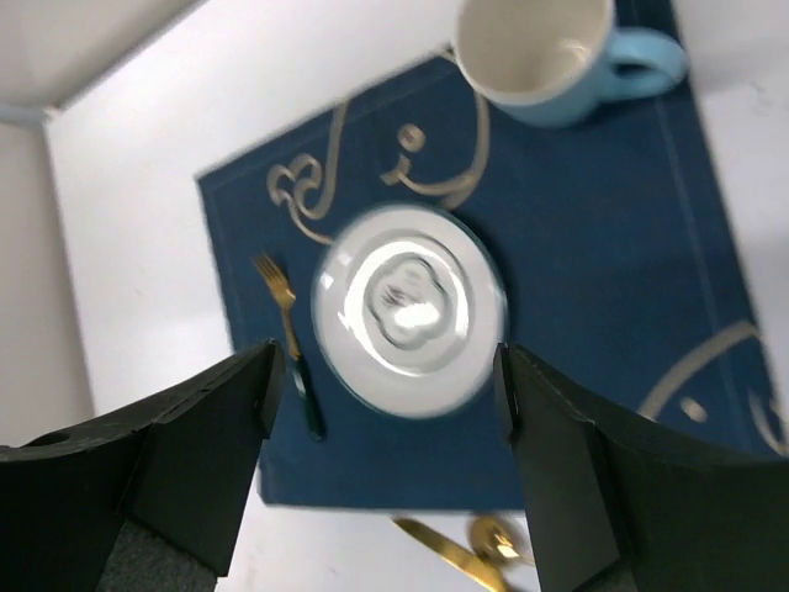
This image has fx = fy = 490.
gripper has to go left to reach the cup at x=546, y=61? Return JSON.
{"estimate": false}

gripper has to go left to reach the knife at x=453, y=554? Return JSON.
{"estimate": false}

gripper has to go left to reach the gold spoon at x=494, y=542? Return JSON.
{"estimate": false}

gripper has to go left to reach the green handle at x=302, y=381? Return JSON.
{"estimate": true}

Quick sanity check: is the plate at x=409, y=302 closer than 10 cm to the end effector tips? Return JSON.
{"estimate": false}

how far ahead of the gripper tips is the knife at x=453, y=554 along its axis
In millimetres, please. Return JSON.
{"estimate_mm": 11}

